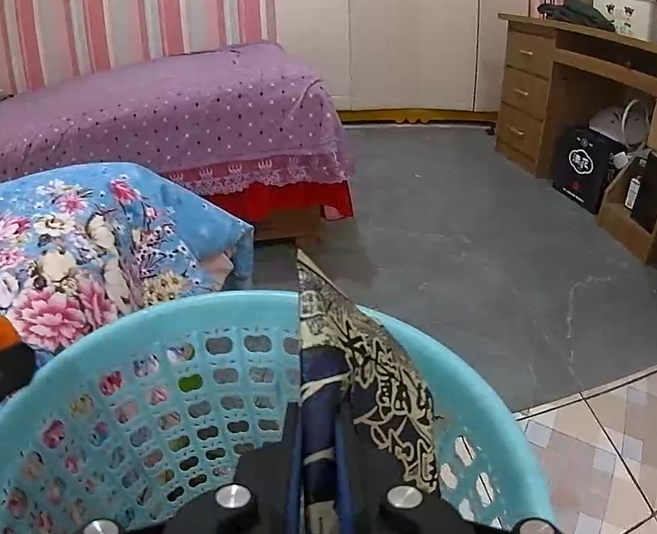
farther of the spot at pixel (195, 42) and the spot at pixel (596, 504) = spot at pixel (195, 42)
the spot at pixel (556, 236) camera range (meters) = 1.3
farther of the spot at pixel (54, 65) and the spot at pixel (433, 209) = spot at pixel (54, 65)
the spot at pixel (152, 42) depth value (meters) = 2.4
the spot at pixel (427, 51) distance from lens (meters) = 2.2
